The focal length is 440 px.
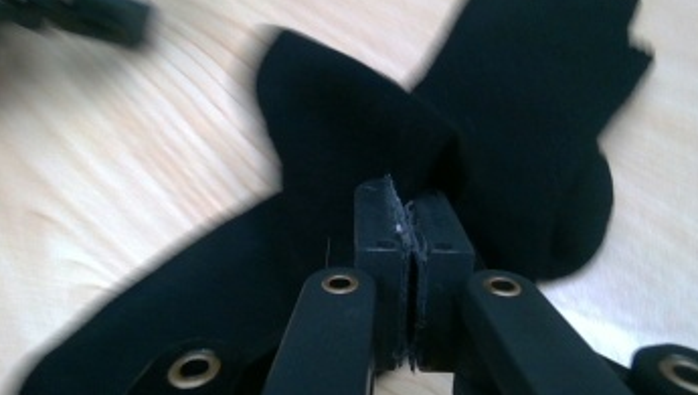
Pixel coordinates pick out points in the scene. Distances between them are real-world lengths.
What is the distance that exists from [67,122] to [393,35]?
15.9 centimetres

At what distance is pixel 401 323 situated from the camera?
0.267 ft

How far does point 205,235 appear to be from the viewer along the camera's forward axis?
6.47 inches

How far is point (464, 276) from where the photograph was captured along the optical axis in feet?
0.254

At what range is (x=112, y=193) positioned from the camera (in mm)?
184

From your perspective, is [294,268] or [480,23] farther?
[480,23]

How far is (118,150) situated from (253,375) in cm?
16.7

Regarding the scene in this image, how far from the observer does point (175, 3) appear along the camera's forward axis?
24.5cm

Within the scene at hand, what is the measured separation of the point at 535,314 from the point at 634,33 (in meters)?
0.181

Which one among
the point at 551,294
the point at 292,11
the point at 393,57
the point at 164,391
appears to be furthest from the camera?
the point at 292,11

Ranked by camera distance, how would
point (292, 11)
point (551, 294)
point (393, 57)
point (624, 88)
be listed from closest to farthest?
point (551, 294) < point (624, 88) < point (393, 57) < point (292, 11)

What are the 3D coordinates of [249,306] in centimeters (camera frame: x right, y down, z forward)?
(-3.1, 3.4, 13.8)

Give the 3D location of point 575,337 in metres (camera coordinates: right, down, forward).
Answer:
(0.032, 0.019, 0.060)

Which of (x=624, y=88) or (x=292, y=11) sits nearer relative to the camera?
(x=624, y=88)

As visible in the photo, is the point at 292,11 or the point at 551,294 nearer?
the point at 551,294

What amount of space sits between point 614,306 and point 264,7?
209 mm

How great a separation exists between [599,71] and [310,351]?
0.177m

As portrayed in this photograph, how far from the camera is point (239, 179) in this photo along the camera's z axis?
178 millimetres

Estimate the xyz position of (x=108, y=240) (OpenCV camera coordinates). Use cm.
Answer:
(-9.3, 1.7, 17.2)

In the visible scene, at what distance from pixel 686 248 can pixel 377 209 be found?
0.114 metres

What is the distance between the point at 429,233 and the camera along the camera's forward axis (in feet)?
0.274

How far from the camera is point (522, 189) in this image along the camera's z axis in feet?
0.499

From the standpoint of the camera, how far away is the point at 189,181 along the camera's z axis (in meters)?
0.181
